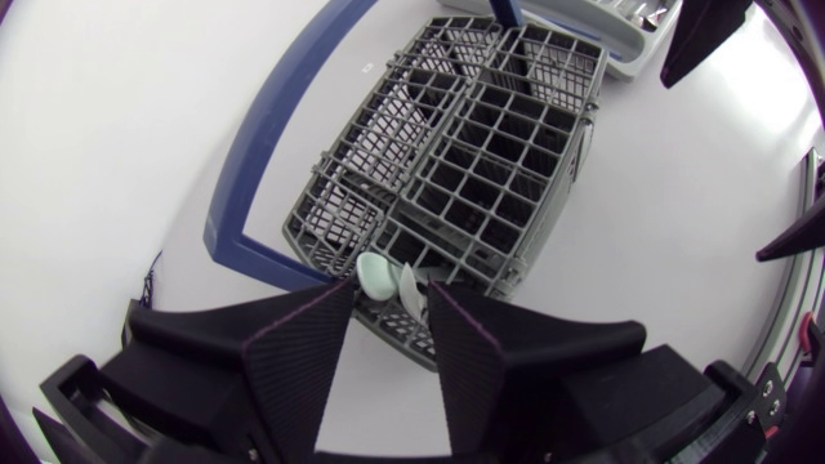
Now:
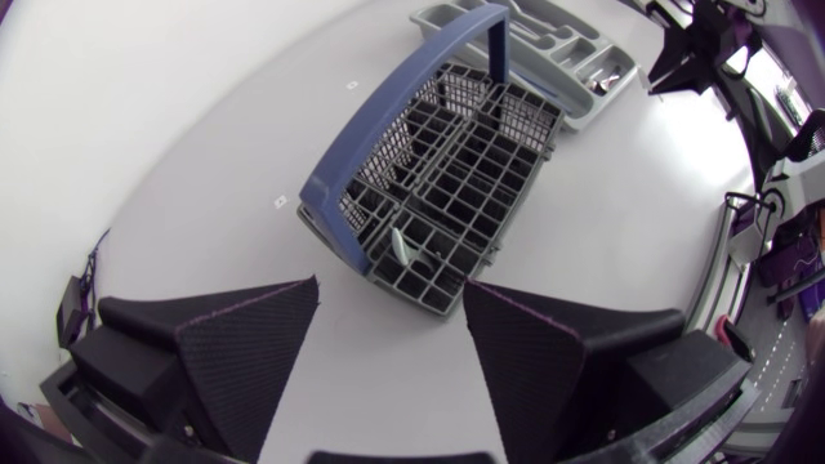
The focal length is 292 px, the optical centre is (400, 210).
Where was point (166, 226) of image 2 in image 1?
hidden
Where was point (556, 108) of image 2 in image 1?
[595, 48]
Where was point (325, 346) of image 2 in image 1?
[351, 364]
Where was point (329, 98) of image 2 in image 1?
[344, 87]
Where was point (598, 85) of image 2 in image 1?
[646, 21]
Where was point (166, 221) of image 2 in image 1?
hidden
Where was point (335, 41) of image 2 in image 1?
hidden
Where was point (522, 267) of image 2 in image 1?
[577, 267]
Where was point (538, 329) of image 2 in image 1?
on the gripper
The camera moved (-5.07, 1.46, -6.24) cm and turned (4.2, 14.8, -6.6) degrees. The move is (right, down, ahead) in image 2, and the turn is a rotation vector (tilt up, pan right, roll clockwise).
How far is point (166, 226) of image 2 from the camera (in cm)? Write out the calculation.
Match in image 1: hidden, so can't triangulate
Estimated depth ≈ 42.4 cm
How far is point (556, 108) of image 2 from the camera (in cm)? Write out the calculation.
Match in image 1: (595, 48)
Lens distortion: too large to triangulate
Estimated depth ≈ 23.3 cm
